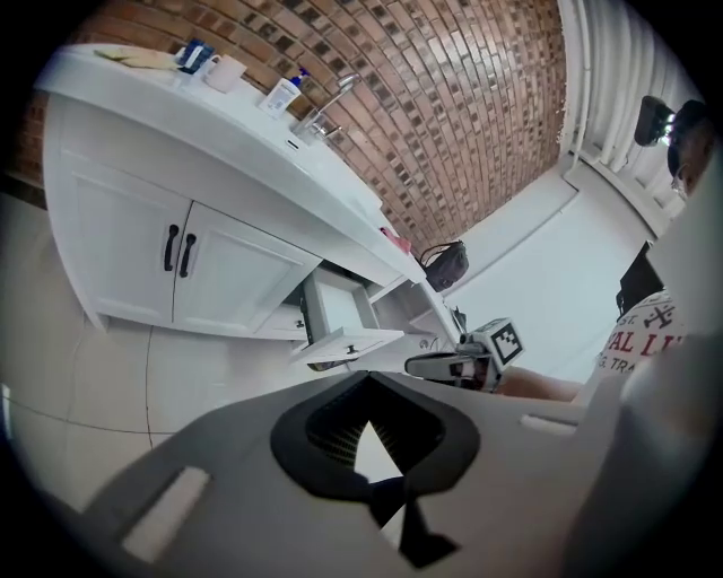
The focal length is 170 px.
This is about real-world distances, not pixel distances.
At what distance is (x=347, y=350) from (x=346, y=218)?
35.5 centimetres

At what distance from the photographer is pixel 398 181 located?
80.9 centimetres

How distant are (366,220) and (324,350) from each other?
1.014 ft

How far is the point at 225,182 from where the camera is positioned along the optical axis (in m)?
0.195

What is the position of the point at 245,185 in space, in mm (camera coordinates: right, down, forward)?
(-190, -162, 215)

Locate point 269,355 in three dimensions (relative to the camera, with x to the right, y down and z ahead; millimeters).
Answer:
(-493, 351, 779)

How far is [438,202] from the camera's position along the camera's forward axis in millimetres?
1025

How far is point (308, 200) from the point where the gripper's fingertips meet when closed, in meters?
0.253

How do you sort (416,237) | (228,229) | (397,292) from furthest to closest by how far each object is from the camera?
1. (397,292)
2. (416,237)
3. (228,229)

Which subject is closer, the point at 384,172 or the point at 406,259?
the point at 406,259

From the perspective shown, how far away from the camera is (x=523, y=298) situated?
1057mm

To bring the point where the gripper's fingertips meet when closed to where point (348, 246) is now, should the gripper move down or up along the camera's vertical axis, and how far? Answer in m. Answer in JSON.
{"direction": "up", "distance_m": 0.154}

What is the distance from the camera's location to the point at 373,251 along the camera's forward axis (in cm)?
40.1

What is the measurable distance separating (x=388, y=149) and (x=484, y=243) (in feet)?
3.895

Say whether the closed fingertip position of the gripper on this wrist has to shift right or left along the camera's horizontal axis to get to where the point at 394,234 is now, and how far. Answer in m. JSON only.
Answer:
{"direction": "right", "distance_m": 0.120}

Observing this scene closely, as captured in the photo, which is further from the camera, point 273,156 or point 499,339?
point 499,339

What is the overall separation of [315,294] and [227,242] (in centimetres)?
23.6

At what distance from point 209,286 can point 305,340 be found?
1.930 ft

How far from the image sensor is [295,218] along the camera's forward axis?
30.0cm

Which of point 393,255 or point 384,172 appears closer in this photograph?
point 393,255

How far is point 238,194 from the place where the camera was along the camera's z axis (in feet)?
0.725

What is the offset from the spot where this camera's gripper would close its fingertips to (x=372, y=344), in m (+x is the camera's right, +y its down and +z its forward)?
(0.015, 0.129, 0.412)

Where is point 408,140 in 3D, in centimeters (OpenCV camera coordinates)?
(20.0, -68.1, 63.1)

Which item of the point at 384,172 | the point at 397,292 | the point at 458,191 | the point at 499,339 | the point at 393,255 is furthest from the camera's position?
the point at 397,292

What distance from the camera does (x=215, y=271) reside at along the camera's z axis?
316 mm

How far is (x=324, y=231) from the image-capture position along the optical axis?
13.88 inches

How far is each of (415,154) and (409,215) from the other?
1.288ft
